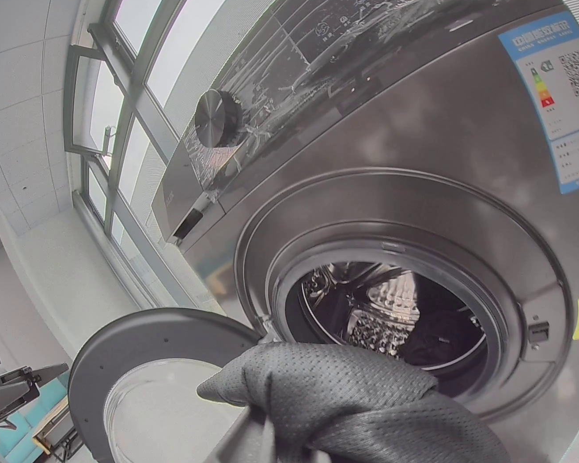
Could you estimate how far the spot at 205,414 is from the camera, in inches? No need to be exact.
The camera is 12 in from the spot at 205,414.

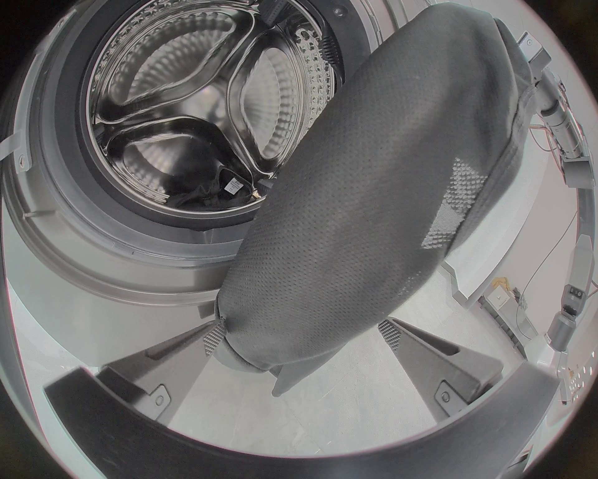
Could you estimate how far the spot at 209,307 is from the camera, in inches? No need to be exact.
The camera is 8 in from the spot at 209,307.

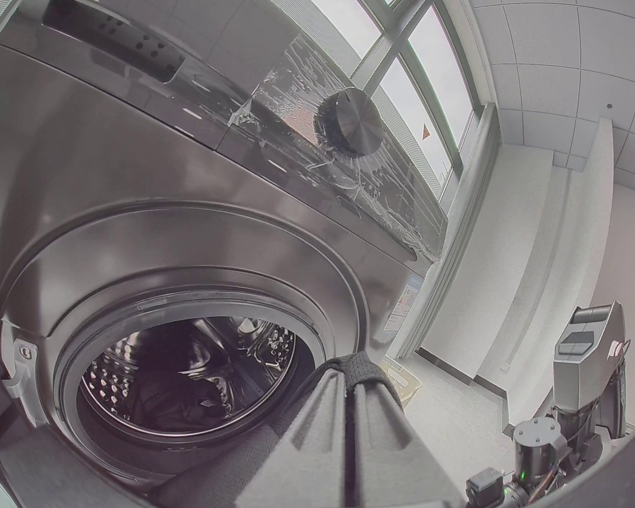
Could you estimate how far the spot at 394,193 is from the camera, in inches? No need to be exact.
The camera is 9 in from the spot at 394,193.

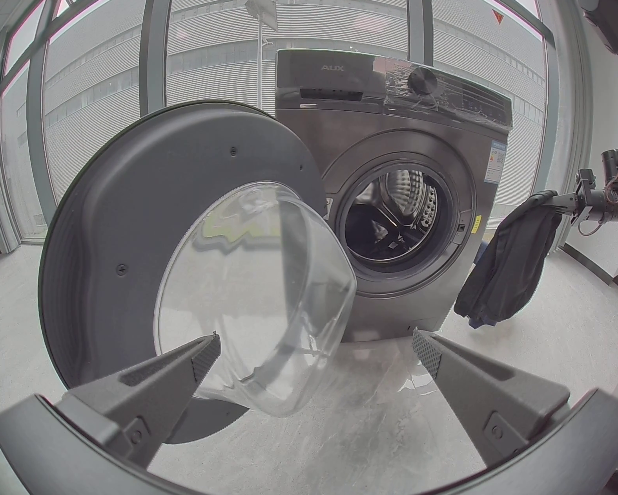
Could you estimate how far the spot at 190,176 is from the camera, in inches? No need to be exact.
The camera is 5 in from the spot at 190,176.

